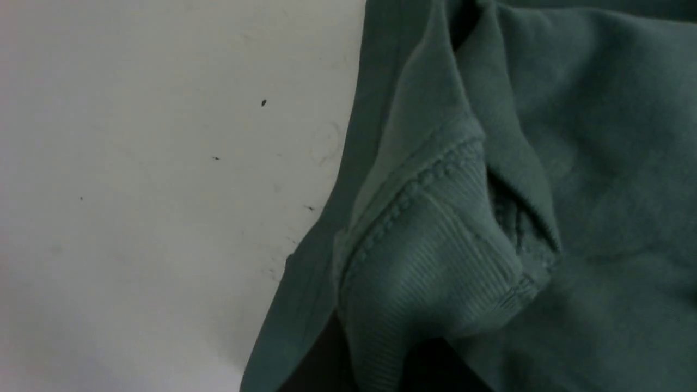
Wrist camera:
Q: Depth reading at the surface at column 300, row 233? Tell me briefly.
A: 0.294 metres, roughly.
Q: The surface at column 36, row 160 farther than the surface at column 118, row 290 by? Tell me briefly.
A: Looks like 0.100 metres.
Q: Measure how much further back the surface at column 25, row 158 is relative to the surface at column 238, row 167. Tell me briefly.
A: The surface at column 25, row 158 sits 0.161 metres further back.
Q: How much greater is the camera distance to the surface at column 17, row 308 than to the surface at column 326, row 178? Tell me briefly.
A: I'd say 0.172 metres.
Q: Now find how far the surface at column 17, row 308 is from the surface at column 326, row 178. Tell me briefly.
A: About 0.364 metres, straight-line.
